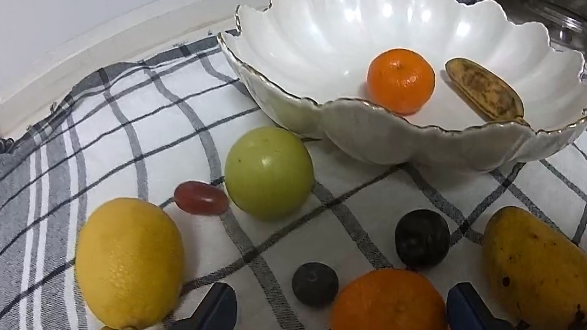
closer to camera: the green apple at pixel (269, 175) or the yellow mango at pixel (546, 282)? the yellow mango
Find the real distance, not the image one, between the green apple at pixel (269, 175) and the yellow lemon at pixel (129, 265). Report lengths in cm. 7.8 centimeters
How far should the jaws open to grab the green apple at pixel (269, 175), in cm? 4.6 centimeters
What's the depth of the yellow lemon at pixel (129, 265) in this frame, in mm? 109 millimeters
